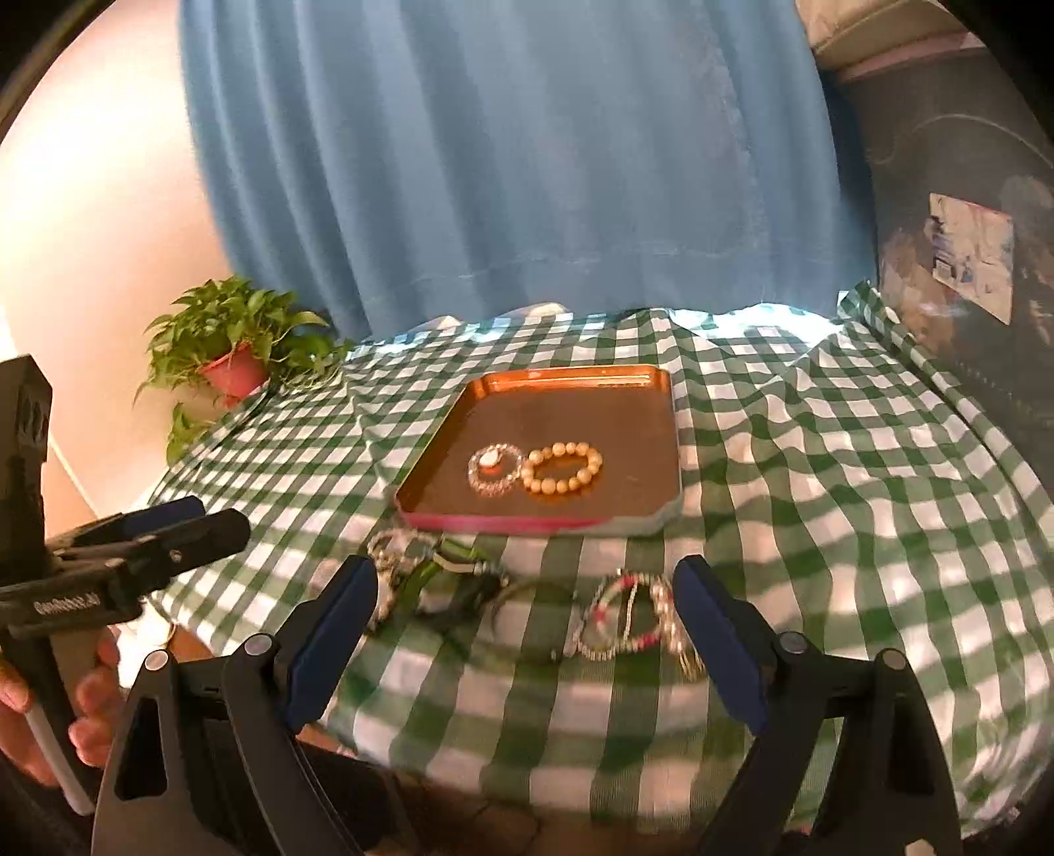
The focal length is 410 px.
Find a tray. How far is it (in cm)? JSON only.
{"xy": [620, 408], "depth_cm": 43.2}
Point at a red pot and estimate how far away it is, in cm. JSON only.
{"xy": [239, 373], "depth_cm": 64.6}
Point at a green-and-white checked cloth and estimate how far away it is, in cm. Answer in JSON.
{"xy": [854, 498], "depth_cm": 23.6}
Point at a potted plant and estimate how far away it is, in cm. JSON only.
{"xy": [232, 337], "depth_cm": 54.3}
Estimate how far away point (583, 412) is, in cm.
44.0
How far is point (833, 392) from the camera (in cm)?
35.9
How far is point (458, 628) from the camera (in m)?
0.254
